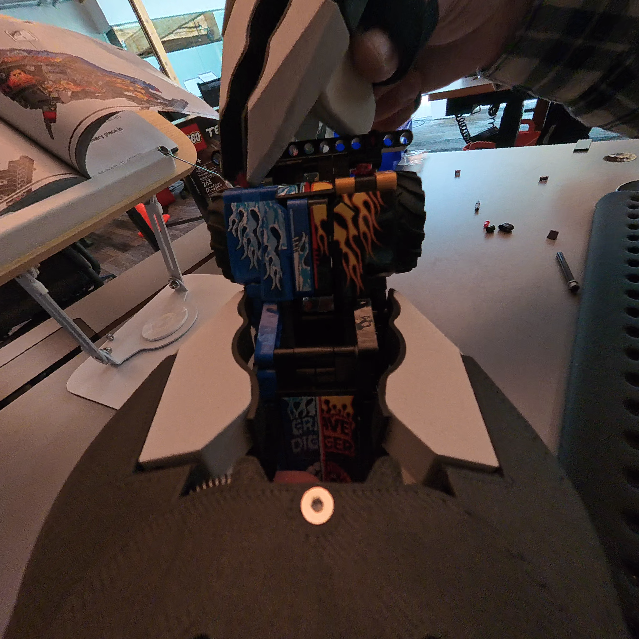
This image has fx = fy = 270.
(1) Tell me the depth offset from the black holed beam located at (x=349, y=143) to the grey table located at (x=484, y=311).
A. 7.1 cm
B. 2.0 cm
C. 13.4 cm
D. 3.7 cm
Solution: C. 13.4 cm
(2) In this photo, does the dark perforated mat located at (x=608, y=345) lie less than 40 cm from the point the shot was taken from?
A. Yes
B. No
Solution: A. Yes
(3) The white stand located at (x=131, y=359) and the dark axle located at (x=565, y=271): which is further from the camera?
A. the white stand
B. the dark axle
Solution: A. the white stand
(4) how far away is the dark perforated mat located at (x=608, y=345) from the lego truck located at (x=311, y=242)
A. 13.9 cm
B. 22.7 cm
Solution: B. 22.7 cm
(5) is the camera less than 9 cm away from point (x=39, y=501)
A. Yes
B. No
Solution: B. No
(6) Which sits closer to the camera, the lego truck located at (x=311, y=242) or the instruction book located at (x=69, y=114), in this frame?
A. the lego truck
B. the instruction book
Solution: A. the lego truck
